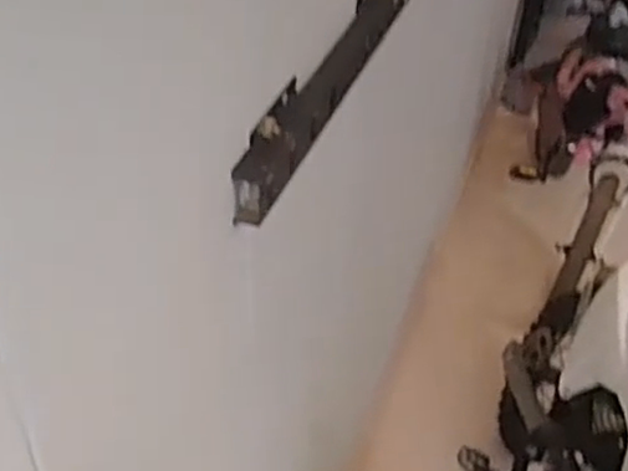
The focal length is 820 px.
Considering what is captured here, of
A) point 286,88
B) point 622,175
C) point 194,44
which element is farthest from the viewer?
point 622,175

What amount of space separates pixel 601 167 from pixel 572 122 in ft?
1.651

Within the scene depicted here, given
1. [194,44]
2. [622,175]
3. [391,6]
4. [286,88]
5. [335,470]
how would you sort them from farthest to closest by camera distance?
[622,175]
[335,470]
[391,6]
[286,88]
[194,44]

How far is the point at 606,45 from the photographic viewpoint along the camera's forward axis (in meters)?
2.503

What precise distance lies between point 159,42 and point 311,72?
162 millimetres

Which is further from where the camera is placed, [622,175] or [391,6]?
[622,175]

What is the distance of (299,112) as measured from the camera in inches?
27.85

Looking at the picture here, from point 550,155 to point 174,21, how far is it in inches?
83.49

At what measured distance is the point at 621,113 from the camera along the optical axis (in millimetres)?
2184

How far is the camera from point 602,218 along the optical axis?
6.722ft

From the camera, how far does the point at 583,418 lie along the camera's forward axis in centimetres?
140.6

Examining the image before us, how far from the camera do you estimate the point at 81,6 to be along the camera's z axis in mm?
616

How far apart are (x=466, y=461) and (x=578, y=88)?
4.870ft

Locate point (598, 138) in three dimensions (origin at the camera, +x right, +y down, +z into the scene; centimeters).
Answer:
(79.8, -27.2, 243.7)

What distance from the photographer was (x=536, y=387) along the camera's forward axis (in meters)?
1.701

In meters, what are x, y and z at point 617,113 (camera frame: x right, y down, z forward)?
(0.762, -0.306, 2.192)

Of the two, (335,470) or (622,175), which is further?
(622,175)

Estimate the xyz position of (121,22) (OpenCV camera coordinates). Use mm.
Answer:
(-148, -163, 625)

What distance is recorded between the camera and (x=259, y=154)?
2.107ft

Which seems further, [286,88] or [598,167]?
[598,167]

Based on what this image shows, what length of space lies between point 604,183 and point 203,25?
5.403ft

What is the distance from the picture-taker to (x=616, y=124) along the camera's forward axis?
218.7 centimetres

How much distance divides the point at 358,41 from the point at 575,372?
85.2 cm
